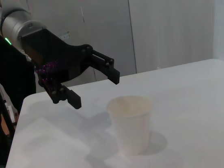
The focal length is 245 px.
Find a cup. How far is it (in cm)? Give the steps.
Location: (130, 122)
Edges: (129, 95), (129, 154)
Apparent span = 154 - 95 = 59 px
True span ≈ 9.9 cm
Depth = focal length × true span / apparent span = 245 × 9.9 / 59 = 41.1 cm
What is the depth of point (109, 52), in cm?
175.2
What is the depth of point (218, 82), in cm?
66.1
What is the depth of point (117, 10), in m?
1.629
